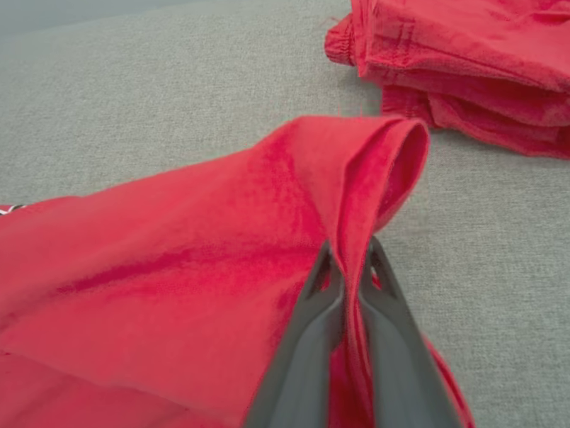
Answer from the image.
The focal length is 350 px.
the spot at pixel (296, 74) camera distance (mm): 241
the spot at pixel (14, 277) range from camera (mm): 183
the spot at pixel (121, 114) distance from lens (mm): 262
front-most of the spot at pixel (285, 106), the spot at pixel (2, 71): spot at pixel (285, 106)
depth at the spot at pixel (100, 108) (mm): 272
